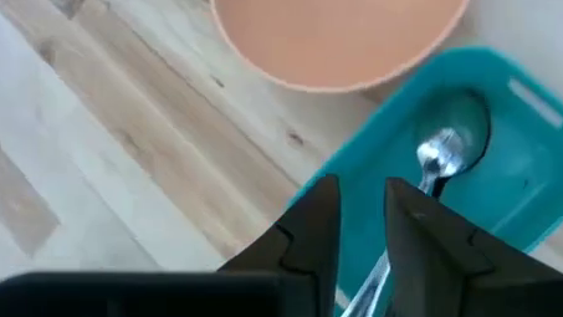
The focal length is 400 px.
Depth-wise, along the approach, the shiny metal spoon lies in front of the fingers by 120 millimeters.
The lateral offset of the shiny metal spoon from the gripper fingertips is 57 millimeters to the right.
